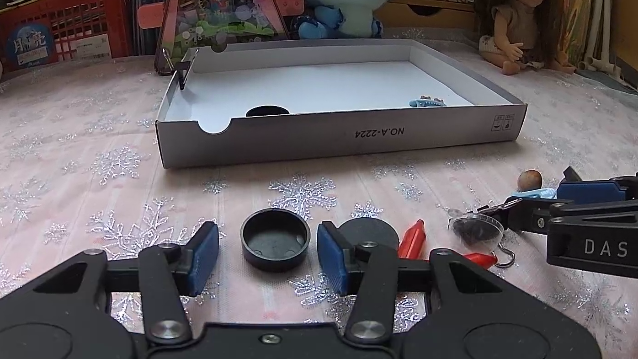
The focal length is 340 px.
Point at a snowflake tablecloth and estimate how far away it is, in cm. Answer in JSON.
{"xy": [44, 190], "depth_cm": 20.3}
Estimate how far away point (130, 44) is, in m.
0.489
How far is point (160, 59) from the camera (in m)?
0.421
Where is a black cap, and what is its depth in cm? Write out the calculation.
Location: (275, 245)
Opposite edges: (240, 235), (308, 244)
Span in pixels = √((308 − 240)² + (244 − 235)²) = 69 px
True span ≈ 3.3 cm
Depth = focal length × true span ÷ span in pixels = 340 × 3.3 ÷ 69 = 16.3 cm
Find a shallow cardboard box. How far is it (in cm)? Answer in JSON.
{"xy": [340, 135], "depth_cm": 22.3}
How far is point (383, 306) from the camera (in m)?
0.067
